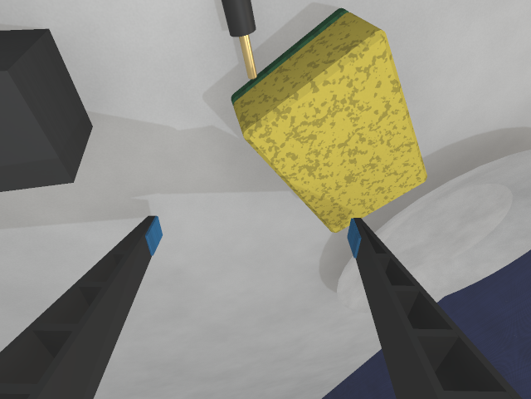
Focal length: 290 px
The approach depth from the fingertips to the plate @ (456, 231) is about 87 mm.
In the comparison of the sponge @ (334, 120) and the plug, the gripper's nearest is the sponge.
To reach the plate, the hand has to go right.
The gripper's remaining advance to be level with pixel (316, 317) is 88 mm.
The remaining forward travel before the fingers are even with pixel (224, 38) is 9 mm.
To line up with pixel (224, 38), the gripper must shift left.
